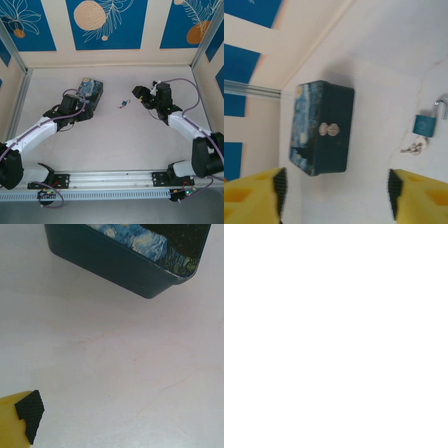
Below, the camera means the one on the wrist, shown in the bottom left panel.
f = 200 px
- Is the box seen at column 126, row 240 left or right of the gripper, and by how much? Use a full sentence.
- Centering the tool tip on the box seen at column 126, row 240 calls for a sideways translation of 1.0 centimeters to the left.
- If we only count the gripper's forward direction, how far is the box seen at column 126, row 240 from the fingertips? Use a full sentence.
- Ignoring sideways offset, the box seen at column 126, row 240 is ahead of the fingertips along the tool axis by 8.8 centimeters.
